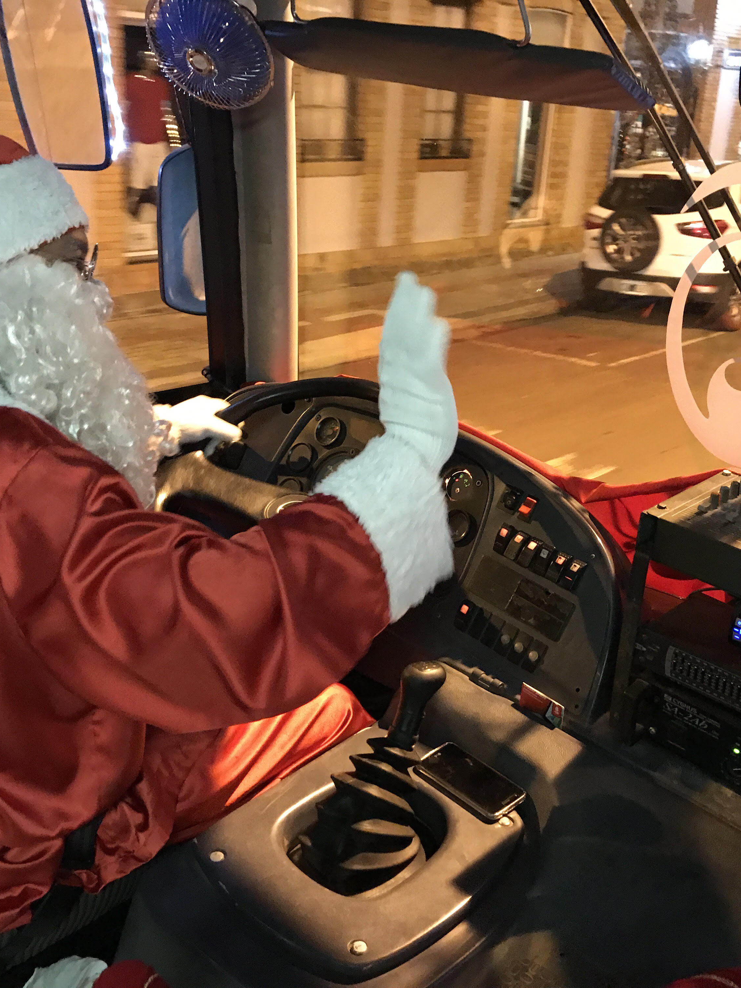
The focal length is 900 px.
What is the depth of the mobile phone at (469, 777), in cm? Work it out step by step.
Opposite edges: (428, 753), (512, 809)
Physical size across the view ~ 18.2 cm
Size in pixels = sqrt((512 - 428)**2 + (809 - 753)**2) = 101 px
Depth = focal length * physical size / size in pixels = 900 * 18.2 / 101 = 162.2 cm
